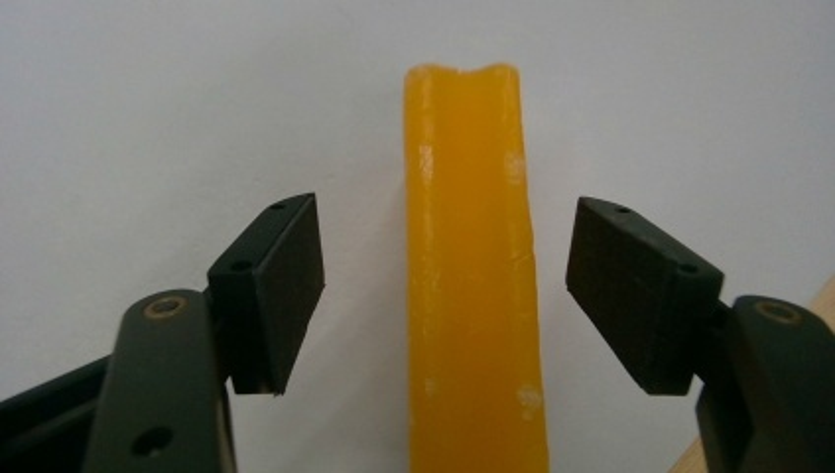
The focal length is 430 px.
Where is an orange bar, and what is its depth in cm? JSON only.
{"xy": [477, 401], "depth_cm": 9.1}
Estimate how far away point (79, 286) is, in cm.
15.6
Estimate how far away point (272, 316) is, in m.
0.08
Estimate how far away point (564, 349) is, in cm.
15.5
